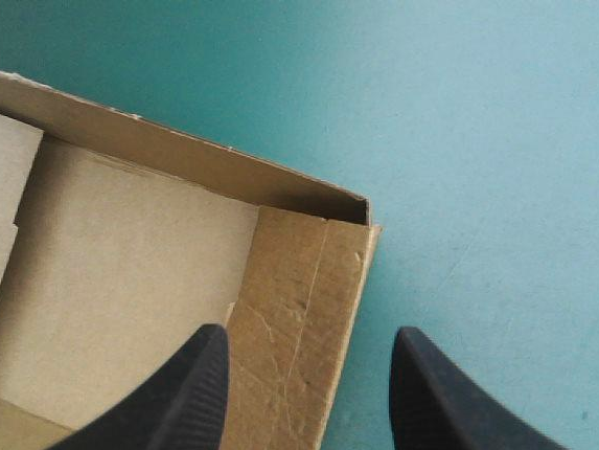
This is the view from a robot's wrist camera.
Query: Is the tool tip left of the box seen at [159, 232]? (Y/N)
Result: N.
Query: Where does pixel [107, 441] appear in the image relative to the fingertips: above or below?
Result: Below.
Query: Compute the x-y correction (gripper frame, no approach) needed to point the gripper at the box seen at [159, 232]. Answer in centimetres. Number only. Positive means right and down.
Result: (-9.6, 5.0)
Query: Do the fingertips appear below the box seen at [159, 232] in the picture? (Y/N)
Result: Y.
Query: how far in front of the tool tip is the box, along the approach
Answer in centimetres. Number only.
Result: 21.0
